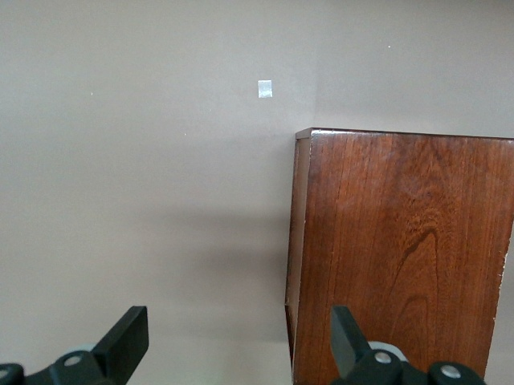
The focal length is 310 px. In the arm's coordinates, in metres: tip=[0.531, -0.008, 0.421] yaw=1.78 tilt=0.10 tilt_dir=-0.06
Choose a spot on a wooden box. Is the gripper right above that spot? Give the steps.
Wooden box: pixel (402, 216)
Going straight down, the gripper lands at: (260, 186)
Gap right in the image ≈ 0.178 m
Gap up in the image ≈ -0.007 m
Image right, in the arm's axes = (cos(yaw), sin(yaw)) = (cos(1.78), sin(1.78)) = (-0.208, 0.978)
Image up, in the arm's axes = (-sin(yaw), cos(yaw)) = (-0.978, -0.208)
Move = gap right × image right + gap up × image up = 0.178 × (-0.208, 0.978) + (-0.007) × (-0.978, -0.208) = (-0.030, 0.176) m
Goal = tip + move = (0.531, -0.008) + (-0.030, 0.176) = (0.501, 0.168) m
Length of the move = √((-0.030)² + 0.176²) = 0.179 m
Lined up (within 0.02 m)? 0.179 ≥ 0.02, so no
